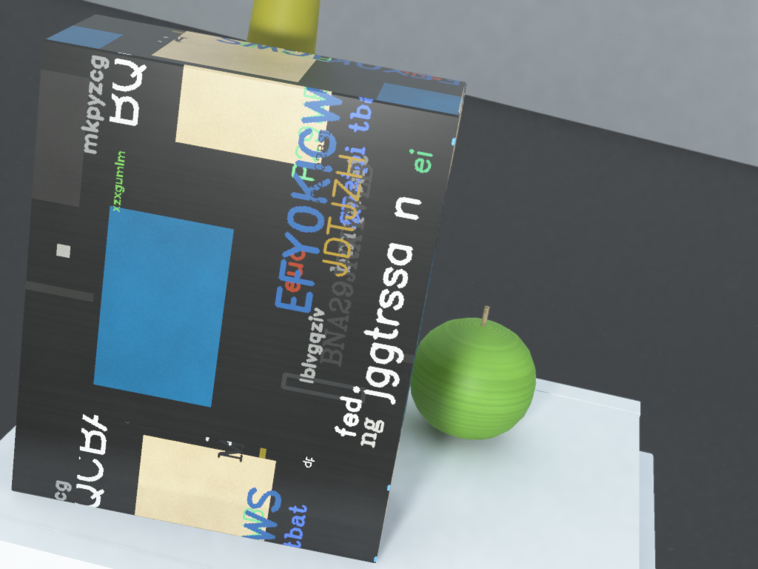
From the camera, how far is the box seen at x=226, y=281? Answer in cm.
52 centimetres from the camera.

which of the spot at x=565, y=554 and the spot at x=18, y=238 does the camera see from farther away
The spot at x=18, y=238.

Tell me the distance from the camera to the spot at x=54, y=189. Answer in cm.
About 51 centimetres.

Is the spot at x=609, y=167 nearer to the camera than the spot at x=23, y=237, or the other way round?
The spot at x=23, y=237, it seems.

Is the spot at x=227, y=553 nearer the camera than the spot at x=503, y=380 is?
yes

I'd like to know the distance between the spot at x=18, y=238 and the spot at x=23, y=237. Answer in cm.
Estimated: 1 centimetre.

